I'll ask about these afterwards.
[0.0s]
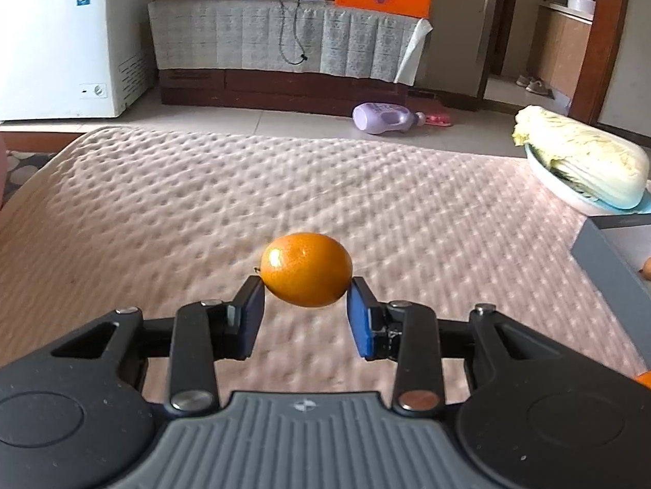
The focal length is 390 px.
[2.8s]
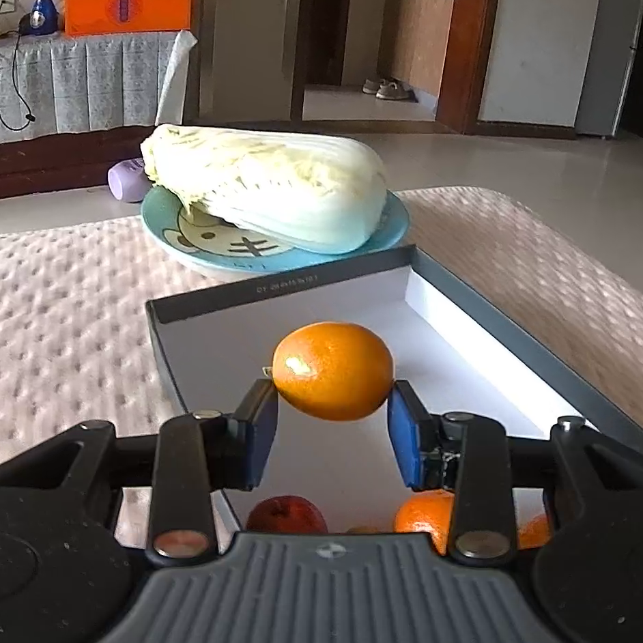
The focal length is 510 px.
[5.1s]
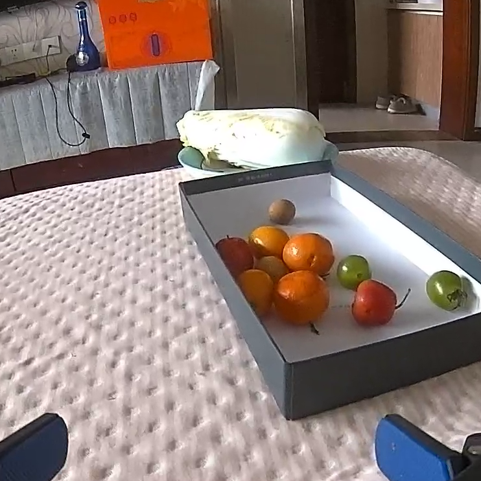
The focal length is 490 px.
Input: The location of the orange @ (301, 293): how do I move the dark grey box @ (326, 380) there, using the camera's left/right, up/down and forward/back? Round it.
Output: left by 0.00 m, up by 0.05 m, forward by 0.07 m
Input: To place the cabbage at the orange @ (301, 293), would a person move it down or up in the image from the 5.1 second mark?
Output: down
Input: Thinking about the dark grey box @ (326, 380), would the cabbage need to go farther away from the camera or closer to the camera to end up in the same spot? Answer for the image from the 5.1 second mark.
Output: closer
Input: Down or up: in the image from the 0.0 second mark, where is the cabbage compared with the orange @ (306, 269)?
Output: up
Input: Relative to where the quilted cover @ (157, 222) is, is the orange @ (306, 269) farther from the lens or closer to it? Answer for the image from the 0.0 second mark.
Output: closer
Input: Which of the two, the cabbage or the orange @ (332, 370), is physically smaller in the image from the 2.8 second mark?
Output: the orange
